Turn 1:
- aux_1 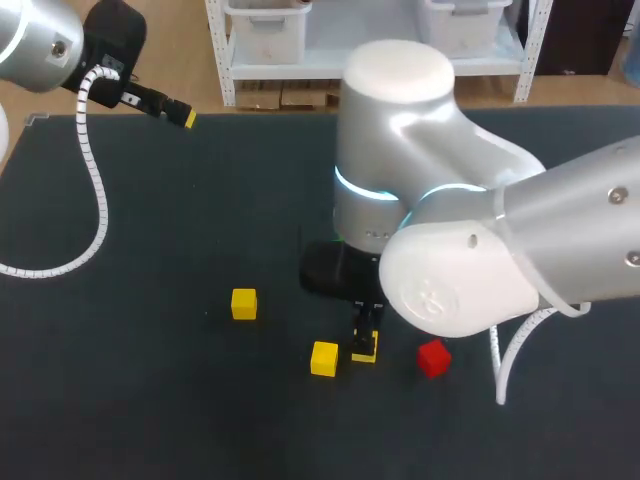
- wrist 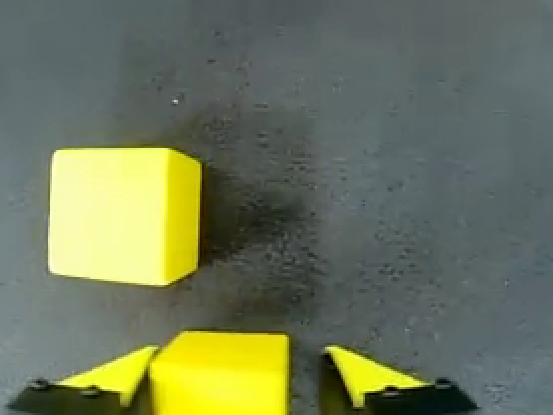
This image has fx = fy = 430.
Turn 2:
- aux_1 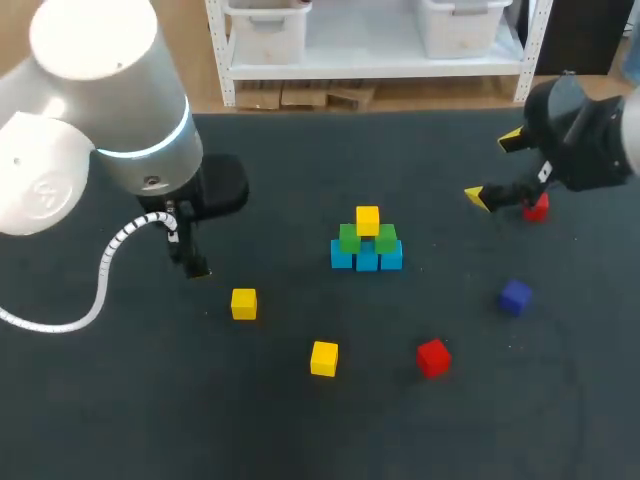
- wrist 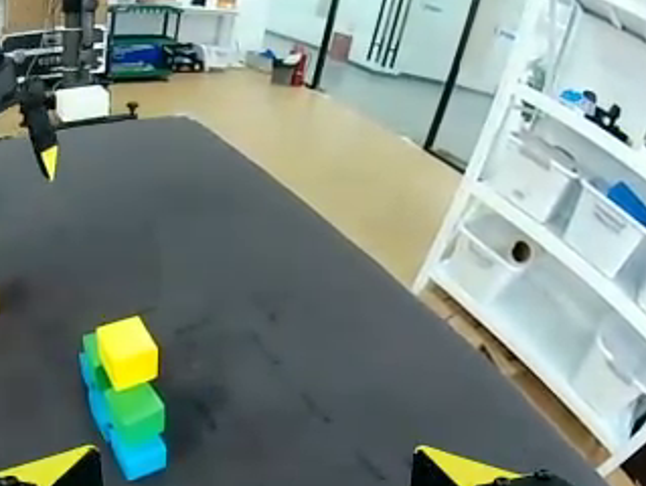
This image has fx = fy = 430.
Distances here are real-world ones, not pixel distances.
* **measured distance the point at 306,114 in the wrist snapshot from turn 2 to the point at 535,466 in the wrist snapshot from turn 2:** 343.8 cm.
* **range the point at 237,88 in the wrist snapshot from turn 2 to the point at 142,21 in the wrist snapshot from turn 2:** 120.6 cm.
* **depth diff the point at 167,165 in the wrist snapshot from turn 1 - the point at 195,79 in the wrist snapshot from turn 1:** -3.0 cm.
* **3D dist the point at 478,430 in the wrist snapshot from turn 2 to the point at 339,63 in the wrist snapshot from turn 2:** 404.2 cm.
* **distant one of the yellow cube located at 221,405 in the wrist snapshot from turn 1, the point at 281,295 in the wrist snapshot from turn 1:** The point at 281,295 in the wrist snapshot from turn 1.
